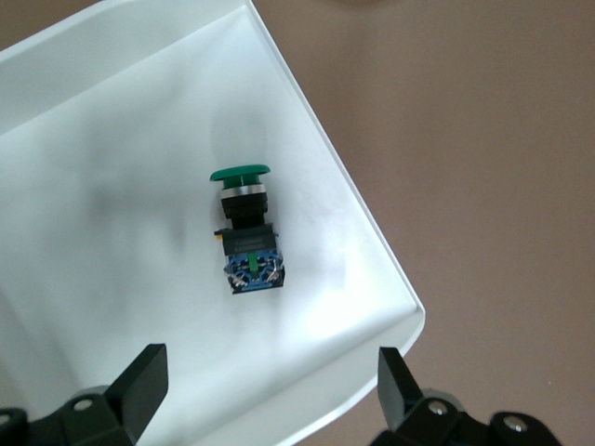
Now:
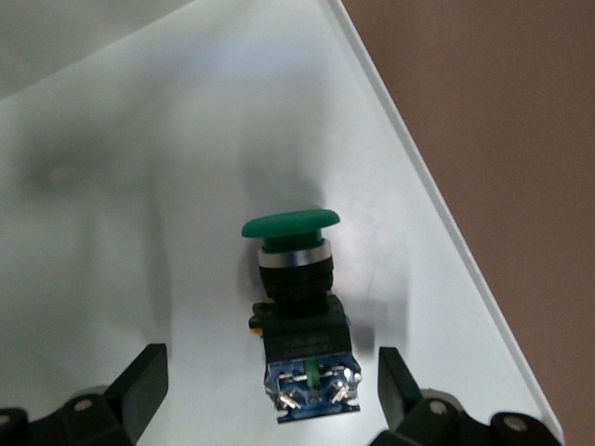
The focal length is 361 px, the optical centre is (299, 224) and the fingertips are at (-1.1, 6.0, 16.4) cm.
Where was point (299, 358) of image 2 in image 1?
[244, 252]
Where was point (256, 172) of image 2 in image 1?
[221, 147]
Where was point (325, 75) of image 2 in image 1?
[265, 83]
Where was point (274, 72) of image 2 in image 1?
[232, 82]
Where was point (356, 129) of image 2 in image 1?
[285, 117]
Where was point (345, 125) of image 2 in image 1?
[278, 114]
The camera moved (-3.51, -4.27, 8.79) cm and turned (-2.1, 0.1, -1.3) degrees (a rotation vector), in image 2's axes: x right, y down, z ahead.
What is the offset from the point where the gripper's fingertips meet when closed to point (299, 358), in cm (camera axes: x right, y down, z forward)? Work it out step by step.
Match in image 1: (244, 252)
Lens distortion: small
Corrected for the turn = (244, 252) rotated by (2.1, -0.1, 1.3) degrees = (243, 237)
Disparity in y = 237 - 358 = -121 px
Pixels from centre = 237 - 224 = 13 px
Depth = (focal length * move down - pixels from centre * move ahead) / disparity = (361 * (-4.27) - 13 * 8.79) / (-121) = (-1541.47 - 114.27) / (-121) = -1655.74 / (-121) = 13.7 cm
Right of the camera = (x - centre x) * depth / focal length = (299 - 299) * 13.7 / 361 = 0.0 cm
Down from the camera = (y - centre y) * depth / focal length = (358 - 224) * 13.7 / 361 = 5.1 cm
Offset = (right, down, depth) - fingertips = (0.0, 5.1, 13.7) - (-1.1, 6.0, 16.4) = (1.1, -0.9, -2.7) cm
Would closing now pinch that exact spot? maybe
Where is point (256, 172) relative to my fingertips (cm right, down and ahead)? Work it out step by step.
Match in image 1: (221, 147)
Lens distortion: small
Corrected for the turn = (221, 147) rotated by (2.1, -0.1, 1.3) degrees = (222, 131)
Disparity in y = 131 - 172 = -41 px
Pixels from centre = 131 - 224 = -93 px
Depth = (focal length * move down - pixels from centre * move ahead) / disparity = (361 * (-4.27) - (-93) * 8.79) / (-41) = (-1541.47 - (-817.47)) / (-41) = -724 / (-41) = 17.7 cm
Right of the camera = (x - centre x) * depth / focal length = (256 - 299) * 17.7 / 361 = -2.1 cm
Down from the camera = (y - centre y) * depth / focal length = (172 - 224) * 17.7 / 361 = -2.5 cm
Offset = (right, down, depth) - fingertips = (-2.1, -2.5, 17.7) - (-1.1, 6.0, 16.4) = (-1.0, -8.5, 1.3) cm
Would closing now pinch that exact spot? no
